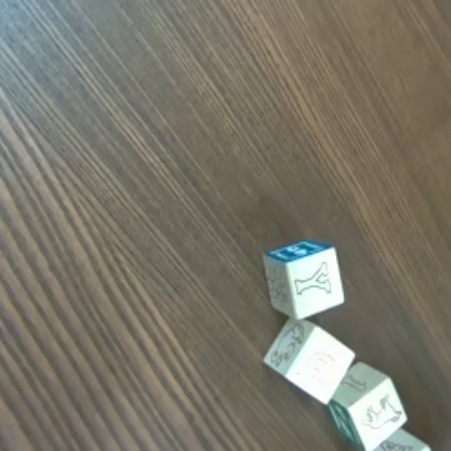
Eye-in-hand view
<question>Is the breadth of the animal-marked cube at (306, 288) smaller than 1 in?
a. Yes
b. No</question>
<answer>b. No</answer>
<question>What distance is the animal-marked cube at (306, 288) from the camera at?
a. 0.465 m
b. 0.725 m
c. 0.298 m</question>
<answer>c. 0.298 m</answer>
